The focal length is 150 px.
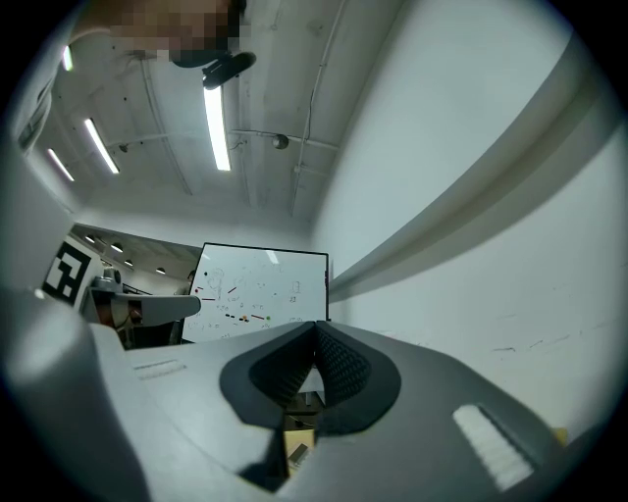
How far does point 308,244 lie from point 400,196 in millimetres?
2279

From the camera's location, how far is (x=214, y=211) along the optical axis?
2.65 m

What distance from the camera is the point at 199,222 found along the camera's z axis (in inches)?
97.78

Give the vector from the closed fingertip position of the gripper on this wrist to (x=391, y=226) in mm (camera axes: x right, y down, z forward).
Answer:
(327, -141, 493)

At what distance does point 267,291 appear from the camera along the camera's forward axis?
3.562 ft

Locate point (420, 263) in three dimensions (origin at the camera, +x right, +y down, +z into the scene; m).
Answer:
(0.457, 0.071, 0.576)

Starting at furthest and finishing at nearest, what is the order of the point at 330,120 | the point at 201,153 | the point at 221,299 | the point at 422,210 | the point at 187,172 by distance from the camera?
the point at 187,172, the point at 201,153, the point at 330,120, the point at 221,299, the point at 422,210

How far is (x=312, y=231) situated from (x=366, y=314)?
1869mm

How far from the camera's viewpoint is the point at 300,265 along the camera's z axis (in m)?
1.23

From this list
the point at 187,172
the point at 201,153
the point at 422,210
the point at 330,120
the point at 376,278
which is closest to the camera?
the point at 422,210

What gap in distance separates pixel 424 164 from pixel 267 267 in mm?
1191

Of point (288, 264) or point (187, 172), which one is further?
point (187, 172)

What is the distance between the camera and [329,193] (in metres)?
1.81

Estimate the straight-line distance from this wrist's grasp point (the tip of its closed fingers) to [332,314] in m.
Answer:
1.60

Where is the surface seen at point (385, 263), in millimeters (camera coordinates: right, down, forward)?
(401, 95, 825)

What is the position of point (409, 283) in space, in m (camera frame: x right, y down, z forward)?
(0.435, 0.173, 0.621)

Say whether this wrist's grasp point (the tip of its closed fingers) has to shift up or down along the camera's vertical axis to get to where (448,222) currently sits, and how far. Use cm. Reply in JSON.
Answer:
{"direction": "up", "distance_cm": 14.9}

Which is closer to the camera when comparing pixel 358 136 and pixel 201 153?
pixel 358 136

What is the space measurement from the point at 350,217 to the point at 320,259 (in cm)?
45.0

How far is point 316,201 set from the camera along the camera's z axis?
2.53 m

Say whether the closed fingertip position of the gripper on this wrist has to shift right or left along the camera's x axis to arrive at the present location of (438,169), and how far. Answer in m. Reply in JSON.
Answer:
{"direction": "right", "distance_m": 0.400}

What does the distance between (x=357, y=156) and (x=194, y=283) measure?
1.68m

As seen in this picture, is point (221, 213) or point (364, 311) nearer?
point (364, 311)

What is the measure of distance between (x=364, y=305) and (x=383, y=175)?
0.83 meters

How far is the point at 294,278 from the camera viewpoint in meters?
1.17

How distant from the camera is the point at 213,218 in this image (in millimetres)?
2583

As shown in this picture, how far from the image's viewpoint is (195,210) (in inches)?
101.00
